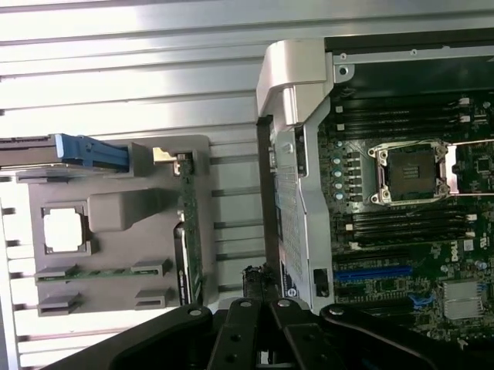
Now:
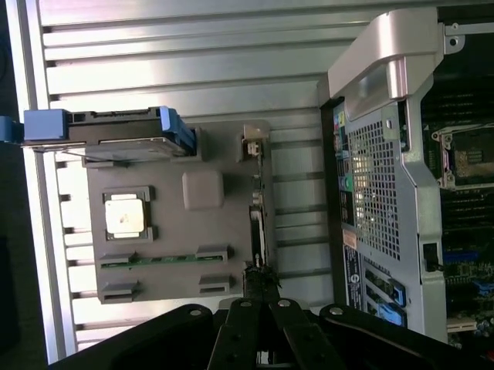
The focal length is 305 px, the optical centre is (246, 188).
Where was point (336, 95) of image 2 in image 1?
[262, 113]
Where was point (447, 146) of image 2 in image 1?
[383, 162]
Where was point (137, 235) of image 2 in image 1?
[75, 249]
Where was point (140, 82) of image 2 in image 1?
[81, 97]
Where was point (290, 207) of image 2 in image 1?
[230, 221]
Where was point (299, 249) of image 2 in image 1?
[239, 262]
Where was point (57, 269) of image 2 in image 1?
[1, 281]
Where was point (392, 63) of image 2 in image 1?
[286, 91]
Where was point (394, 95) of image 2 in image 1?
[288, 122]
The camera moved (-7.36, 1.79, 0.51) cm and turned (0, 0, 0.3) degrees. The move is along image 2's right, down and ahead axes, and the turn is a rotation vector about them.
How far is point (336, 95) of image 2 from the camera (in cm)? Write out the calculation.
In image 1: (262, 113)
Lens distortion: small
Corrected for the turn = (262, 113) rotated by (0, 0, -0.3) degrees = (262, 113)
Disparity in x = 262 - 336 = -74 px
Pixels from centre = 262 - 246 = 16 px
Depth = (focal length * move right - pixels from centre * move ahead) / disparity = (305 * (-7.36) - 16 * 0.51) / (-74) = (-2244.8 - 8.16) / (-74) = -2252.96 / (-74) = 30.4 cm
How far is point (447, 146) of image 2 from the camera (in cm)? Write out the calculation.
In image 1: (383, 162)
Lens distortion: small
Corrected for the turn = (383, 162) rotated by (0, 0, -0.3) degrees = (383, 161)
Disparity in x = 383 - 447 = -64 px
Pixels from centre = 383 - 246 = 137 px
Depth = (focal length * move right - pixels from centre * move ahead) / disparity = (305 * (-7.36) - 137 * 0.51) / (-64) = (-2244.8 - 69.87) / (-64) = -2314.67 / (-64) = 36.2 cm
